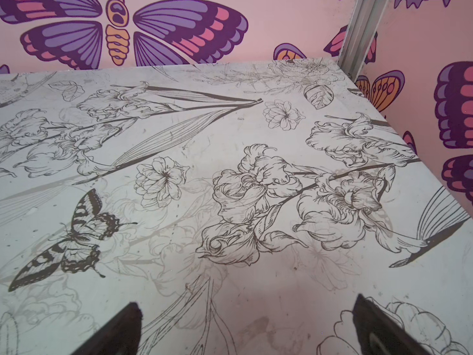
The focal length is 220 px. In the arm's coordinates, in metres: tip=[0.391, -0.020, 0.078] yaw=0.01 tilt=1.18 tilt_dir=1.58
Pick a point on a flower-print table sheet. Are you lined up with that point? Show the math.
Flower-print table sheet: pixel (224, 195)
Spot straight below the gripper: (244, 342)
Error right in the image ≈ -0.020 m
Error up in the image ≈ 0.115 m
Image right, in the arm's axes = (cos(yaw), sin(yaw)) = (cos(0.01), sin(0.01)) = (1.000, 0.010)
Image up, in the arm's axes = (-sin(yaw), cos(yaw)) = (-0.010, 1.000)
Move = error right × image right + error up × image up = -0.020 × (1.000, 0.010) + 0.115 × (-0.010, 1.000) = (-0.021, 0.115) m
New position = tip + move = (0.391, -0.020) + (-0.021, 0.115) = (0.370, 0.095) m
Distance to move = √((-0.021)² + 0.115²) = 0.117 m
Lined up (within 0.02 m)? 0.117 ≥ 0.02, so no
